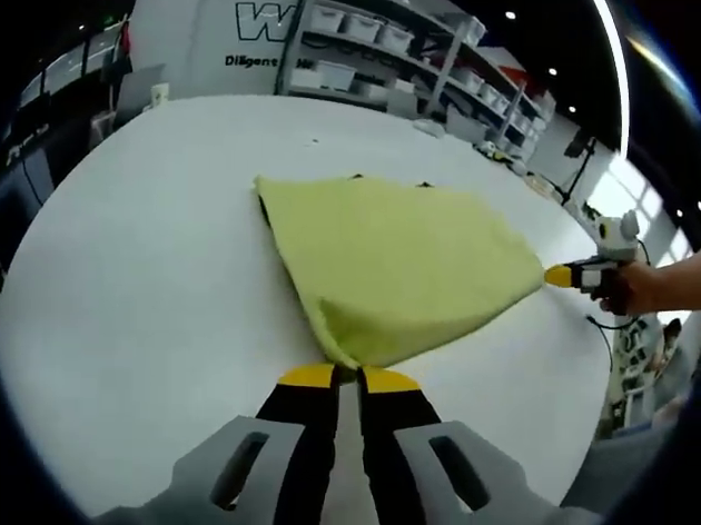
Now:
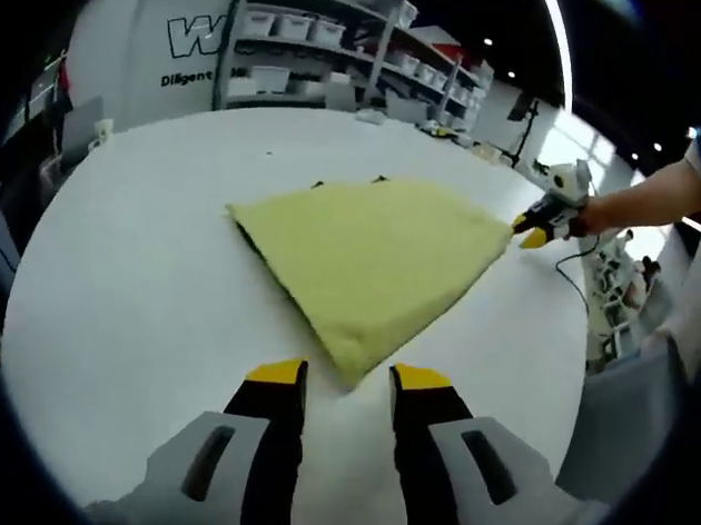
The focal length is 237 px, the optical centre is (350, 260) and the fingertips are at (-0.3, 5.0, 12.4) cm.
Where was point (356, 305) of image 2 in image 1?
[362, 304]
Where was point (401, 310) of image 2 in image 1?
[410, 321]
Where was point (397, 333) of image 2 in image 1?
[401, 344]
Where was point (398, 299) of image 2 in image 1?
[412, 309]
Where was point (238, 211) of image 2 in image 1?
[263, 185]
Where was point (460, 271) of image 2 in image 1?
[485, 297]
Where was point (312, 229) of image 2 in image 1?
[335, 218]
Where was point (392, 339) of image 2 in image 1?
[393, 349]
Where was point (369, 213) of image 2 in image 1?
[403, 214]
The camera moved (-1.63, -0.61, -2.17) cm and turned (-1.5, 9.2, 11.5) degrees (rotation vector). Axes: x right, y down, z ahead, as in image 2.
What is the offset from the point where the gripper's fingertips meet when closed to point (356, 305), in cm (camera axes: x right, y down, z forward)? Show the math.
In image 1: (362, 304)
Lens distortion: small
With the camera's turn undone = (362, 304) rotated by (1.5, -9.2, -11.5) degrees = (332, 298)
Shift in x = 332 - 356 = -24 px
Pixels from centre = 332 - 350 = -18 px
Depth = (focal length × move right - pixels from centre × move ahead) / shift = (237 × (-1.63) - (-18) × (-2.17)) / (-24) = (-386.31 - 39.06) / (-24) = -425.37 / (-24) = 17.7 cm
Right of the camera = (x - centre x) × depth / focal length = (356 - 350) × 17.7 / 237 = 0.4 cm
Down from the camera = (y - centre y) × depth / focal length = (305 - 260) × 17.7 / 237 = 3.4 cm
From the fingertips = (right, down, depth) - fingertips = (0.4, 3.4, 17.7) - (-0.3, 5.0, 12.4) = (0.7, -1.6, 5.3) cm
Is that point where the fingertips would close? no
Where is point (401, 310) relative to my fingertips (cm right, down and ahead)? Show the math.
In image 1: (410, 321)
Lens distortion: too large to triangulate
Depth ≈ 17.7 cm
Right of the camera ≈ 3.9 cm
Down from the camera ≈ 3.9 cm
From the fingertips = (right, down, depth) - fingertips = (3.9, 3.9, 17.7) - (-0.3, 5.0, 12.4) = (4.2, -1.1, 5.3) cm
Is that point where the fingertips would close? no
